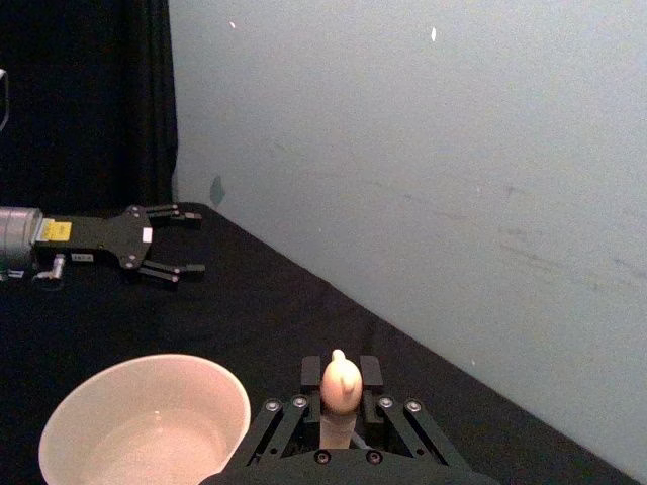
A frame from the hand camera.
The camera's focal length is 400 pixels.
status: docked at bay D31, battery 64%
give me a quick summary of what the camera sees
A gripper is holding a pale, rounded object near a bowl, with another robot arm's gripper at the left and a plain wall at the right.

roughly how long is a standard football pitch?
about 105 metres

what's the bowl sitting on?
The bowl is on a surface covered with black cloth.

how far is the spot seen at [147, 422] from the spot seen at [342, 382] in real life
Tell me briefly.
That's roughly 0.251m.

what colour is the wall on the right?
light bluish grey

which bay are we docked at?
bay D31

